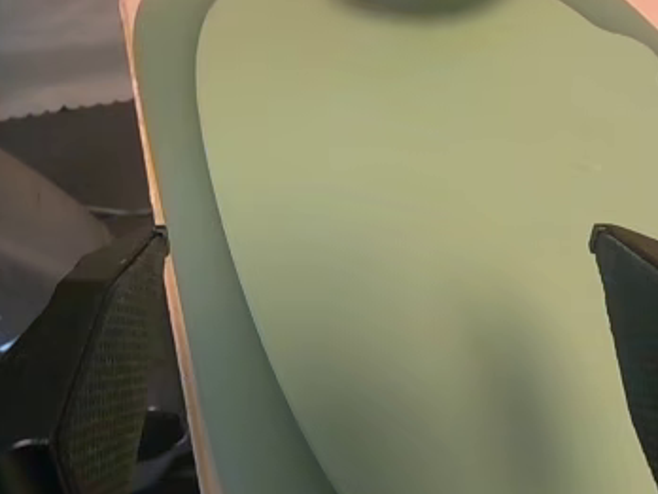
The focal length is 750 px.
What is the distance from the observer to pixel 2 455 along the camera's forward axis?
77mm

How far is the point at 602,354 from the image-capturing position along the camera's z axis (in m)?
0.208

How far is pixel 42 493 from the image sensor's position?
0.081m

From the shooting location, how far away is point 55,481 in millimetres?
81
